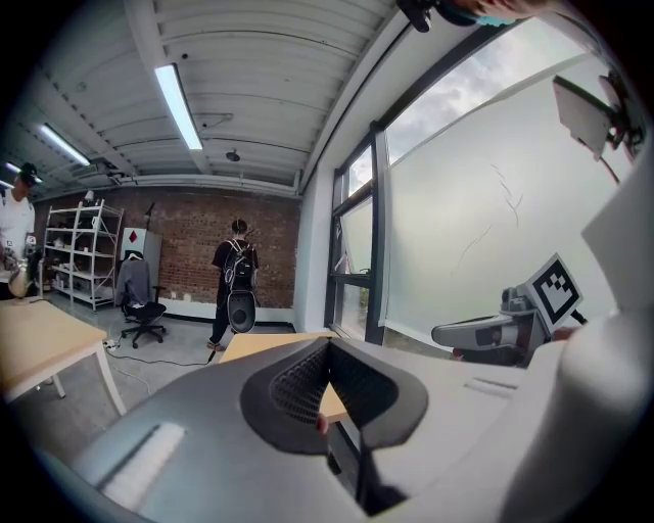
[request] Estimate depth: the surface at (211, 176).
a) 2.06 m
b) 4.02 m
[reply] a)
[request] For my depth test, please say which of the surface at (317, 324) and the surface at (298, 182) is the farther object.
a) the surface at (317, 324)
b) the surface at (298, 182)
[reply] b)
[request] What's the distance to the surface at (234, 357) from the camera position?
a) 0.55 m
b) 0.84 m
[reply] a)
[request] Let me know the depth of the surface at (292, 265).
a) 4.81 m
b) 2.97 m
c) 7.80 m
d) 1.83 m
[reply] b)
